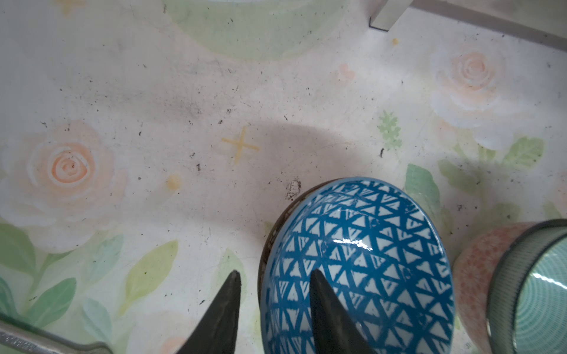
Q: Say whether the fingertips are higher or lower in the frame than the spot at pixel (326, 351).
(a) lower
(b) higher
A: b
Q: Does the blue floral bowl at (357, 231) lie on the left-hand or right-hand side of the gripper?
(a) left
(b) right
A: b
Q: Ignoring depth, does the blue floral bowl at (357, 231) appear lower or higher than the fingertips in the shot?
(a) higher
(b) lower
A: a
